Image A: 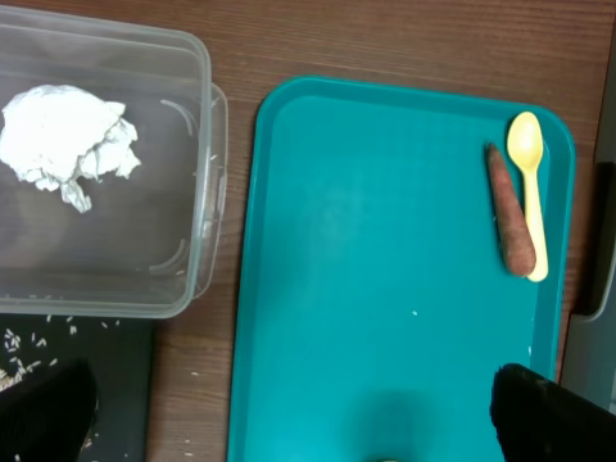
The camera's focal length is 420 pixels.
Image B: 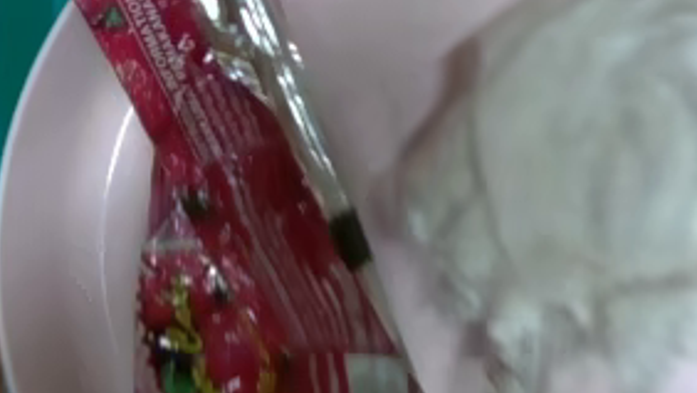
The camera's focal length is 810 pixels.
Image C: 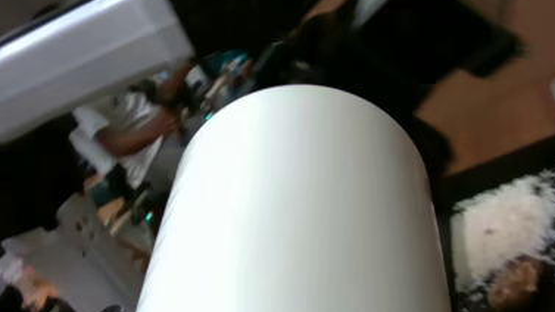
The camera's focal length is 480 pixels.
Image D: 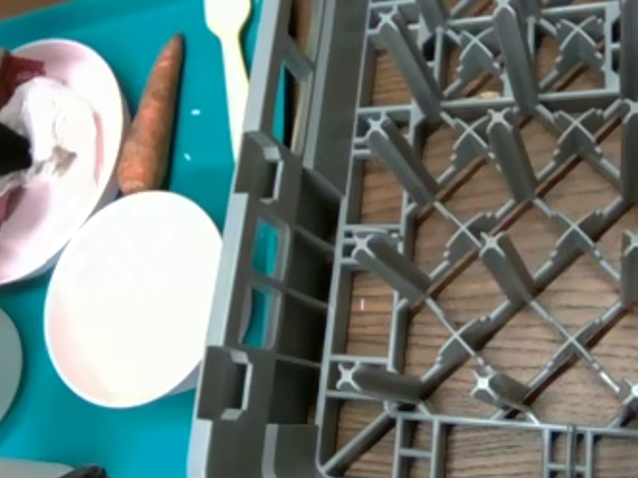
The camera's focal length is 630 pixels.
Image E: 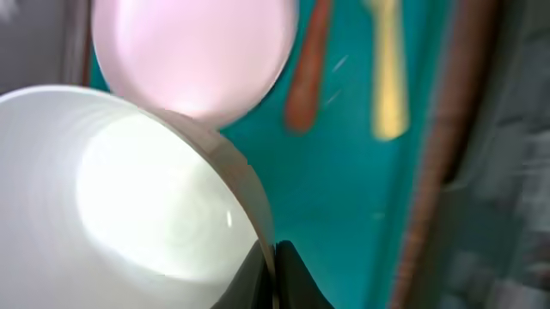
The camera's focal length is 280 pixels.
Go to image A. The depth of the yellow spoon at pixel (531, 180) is 0.40 m.
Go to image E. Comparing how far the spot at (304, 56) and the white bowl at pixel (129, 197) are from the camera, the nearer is the white bowl at pixel (129, 197).
